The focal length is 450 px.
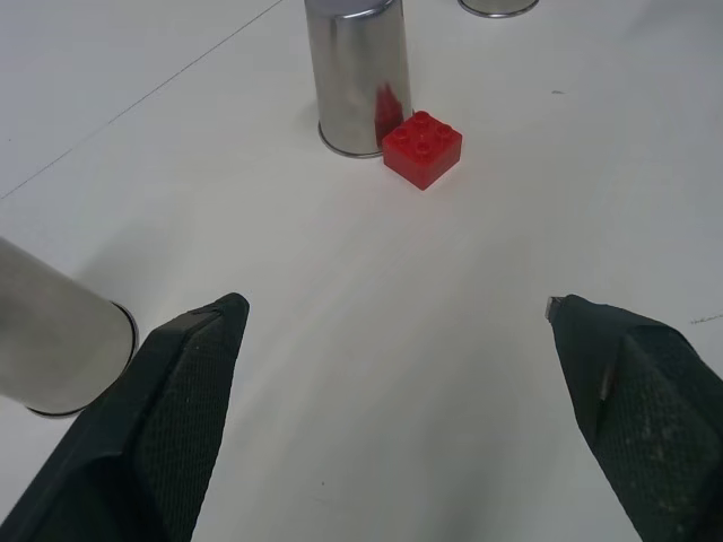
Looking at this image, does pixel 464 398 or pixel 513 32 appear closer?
pixel 464 398

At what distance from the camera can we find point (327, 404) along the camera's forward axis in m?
0.195

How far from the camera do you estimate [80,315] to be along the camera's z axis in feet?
0.623

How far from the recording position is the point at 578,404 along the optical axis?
86mm

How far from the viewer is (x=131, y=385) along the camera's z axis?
0.209 feet

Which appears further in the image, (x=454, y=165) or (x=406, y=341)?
(x=454, y=165)

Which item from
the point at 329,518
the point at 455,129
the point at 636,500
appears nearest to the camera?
the point at 636,500

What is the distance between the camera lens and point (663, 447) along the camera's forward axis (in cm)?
6.4

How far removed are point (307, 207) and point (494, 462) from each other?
159 mm

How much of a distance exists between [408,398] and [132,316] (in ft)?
0.480

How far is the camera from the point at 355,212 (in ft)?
0.806

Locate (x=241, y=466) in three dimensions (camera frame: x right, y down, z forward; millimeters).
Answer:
(-50, 80, 182)

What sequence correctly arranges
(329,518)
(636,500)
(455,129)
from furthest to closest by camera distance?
(455,129), (329,518), (636,500)

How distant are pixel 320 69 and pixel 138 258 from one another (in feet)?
0.467

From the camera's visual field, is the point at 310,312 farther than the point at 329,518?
Yes

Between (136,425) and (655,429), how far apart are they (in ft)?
0.241

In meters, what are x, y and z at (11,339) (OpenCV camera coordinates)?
(-0.135, 0.026, 0.169)

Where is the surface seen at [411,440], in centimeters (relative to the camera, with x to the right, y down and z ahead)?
(2.1, 7.0, 18.3)

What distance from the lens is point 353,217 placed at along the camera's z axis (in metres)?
0.245

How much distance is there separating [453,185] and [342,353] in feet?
0.368

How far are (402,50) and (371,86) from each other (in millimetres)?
25

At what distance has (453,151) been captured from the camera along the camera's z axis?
24.5cm

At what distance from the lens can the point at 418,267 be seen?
0.738 ft
